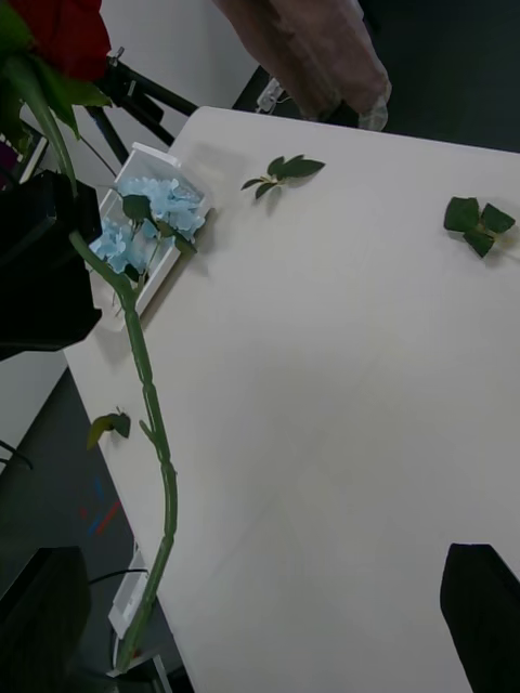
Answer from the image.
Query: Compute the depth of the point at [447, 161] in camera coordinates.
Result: 0.528 m
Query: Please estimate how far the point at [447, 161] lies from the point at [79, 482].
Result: 2.316 m
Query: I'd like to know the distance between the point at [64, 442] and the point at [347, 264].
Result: 2.429 m
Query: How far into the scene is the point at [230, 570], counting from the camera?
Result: 0.534 m
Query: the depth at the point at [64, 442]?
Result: 2.540 m
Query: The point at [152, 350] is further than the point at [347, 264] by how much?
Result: 0.252 m
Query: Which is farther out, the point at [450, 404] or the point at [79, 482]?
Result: the point at [79, 482]
